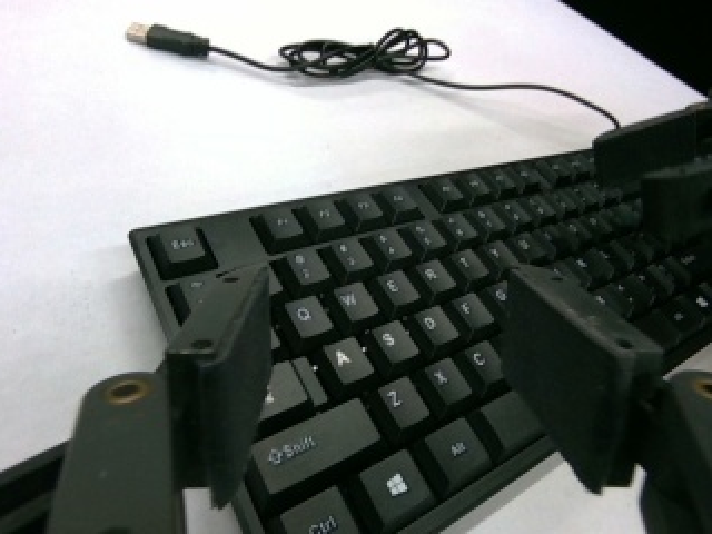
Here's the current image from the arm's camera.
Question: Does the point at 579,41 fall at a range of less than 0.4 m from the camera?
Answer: No

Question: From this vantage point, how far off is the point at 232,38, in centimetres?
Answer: Roughly 31.4 cm from the viewpoint.

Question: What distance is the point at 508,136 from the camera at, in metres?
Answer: I'd estimate 0.331 m.

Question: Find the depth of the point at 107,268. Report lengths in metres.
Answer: It's roughly 0.174 m from the lens.

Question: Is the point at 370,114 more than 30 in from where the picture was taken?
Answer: No

